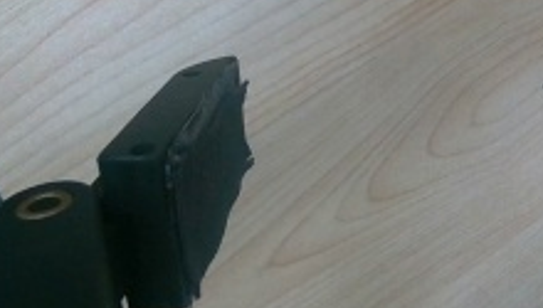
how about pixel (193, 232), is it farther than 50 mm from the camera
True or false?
true
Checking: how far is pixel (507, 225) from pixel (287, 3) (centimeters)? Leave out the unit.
12.7
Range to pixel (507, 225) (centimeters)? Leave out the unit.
20.6
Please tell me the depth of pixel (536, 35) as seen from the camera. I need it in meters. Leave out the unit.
0.205
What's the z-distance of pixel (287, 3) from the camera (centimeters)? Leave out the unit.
21.9
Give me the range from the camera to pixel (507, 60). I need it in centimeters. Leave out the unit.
20.7
